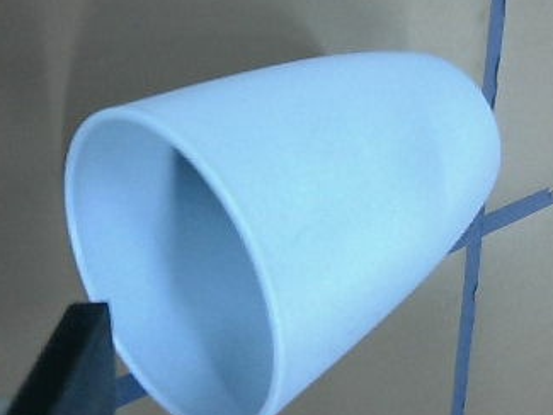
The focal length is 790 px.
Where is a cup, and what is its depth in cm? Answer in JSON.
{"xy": [257, 211], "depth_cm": 15.3}
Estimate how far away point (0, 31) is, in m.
0.179
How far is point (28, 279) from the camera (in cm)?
19.6
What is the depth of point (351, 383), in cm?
29.1
